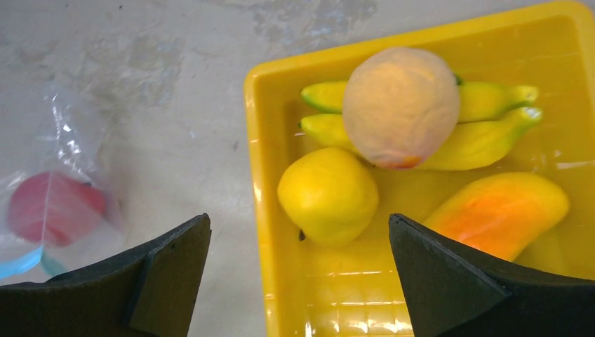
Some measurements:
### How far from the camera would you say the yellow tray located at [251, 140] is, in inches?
9.6 inches

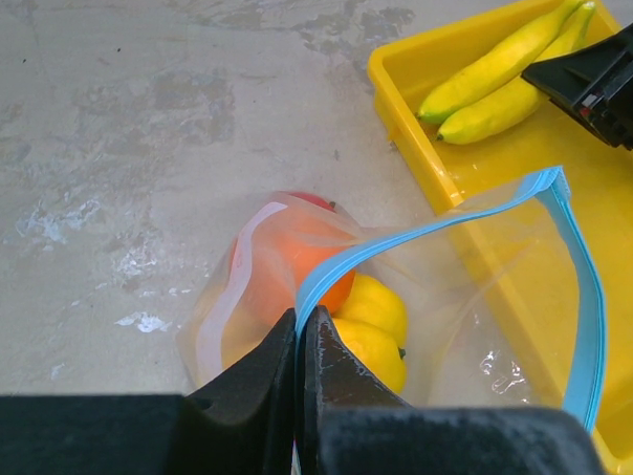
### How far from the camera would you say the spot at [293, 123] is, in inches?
16.7 inches

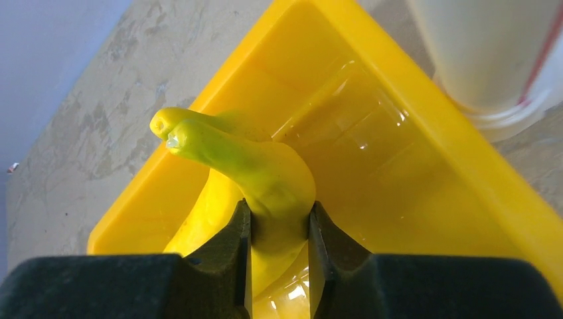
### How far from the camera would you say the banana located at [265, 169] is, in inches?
4.3 inches

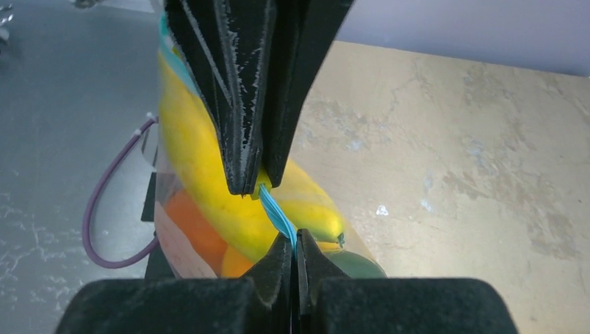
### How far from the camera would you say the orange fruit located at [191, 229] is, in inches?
7.8 inches

